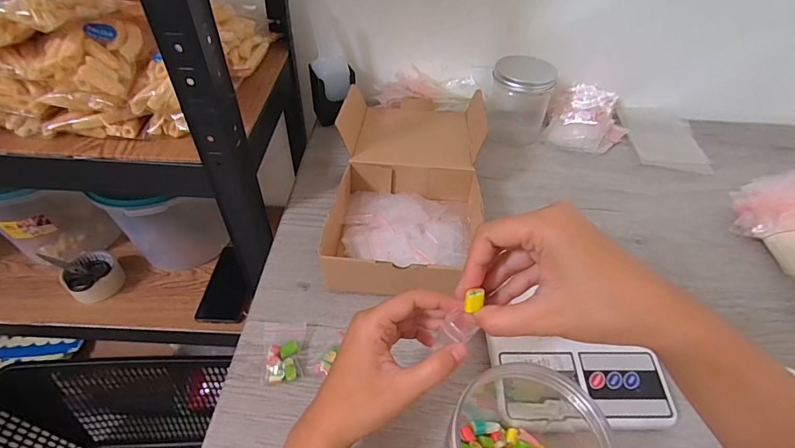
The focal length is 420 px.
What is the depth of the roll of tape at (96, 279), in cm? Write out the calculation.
Edge pixels: (69, 294), (118, 261)
Physical size ~ 10.5 cm
Size in pixels = sqrt((118 - 69)**2 + (294 - 261)**2) = 59 px
Distance = focal length * physical size / size in pixels = 420 * 10.5 / 59 = 74.7 cm
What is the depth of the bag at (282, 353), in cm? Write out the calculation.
Edge pixels: (285, 322), (285, 382)
Physical size ~ 5.5 cm
Size in pixels = 382 - 322 = 60 px
Distance = focal length * physical size / size in pixels = 420 * 5.5 / 60 = 38.5 cm
